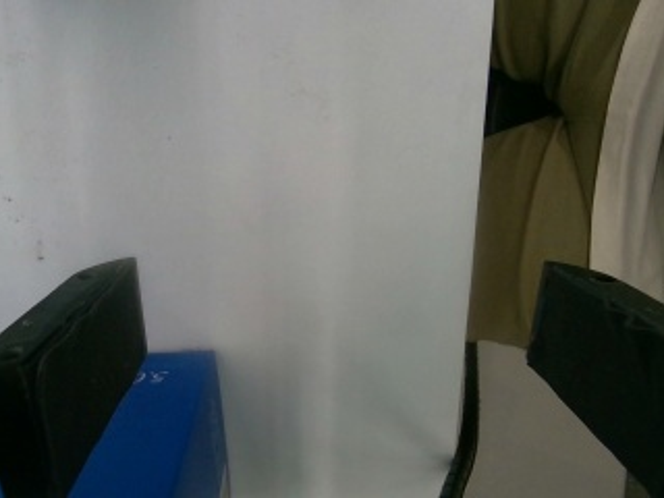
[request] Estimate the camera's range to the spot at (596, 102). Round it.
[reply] 0.33 meters or so.
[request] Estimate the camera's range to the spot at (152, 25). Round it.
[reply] 0.20 meters or so.
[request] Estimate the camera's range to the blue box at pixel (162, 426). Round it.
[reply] 0.17 meters or so.
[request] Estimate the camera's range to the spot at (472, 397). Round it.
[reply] 0.28 meters or so.
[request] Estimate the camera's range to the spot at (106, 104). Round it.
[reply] 0.20 meters or so.
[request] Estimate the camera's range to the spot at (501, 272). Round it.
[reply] 0.35 meters or so.
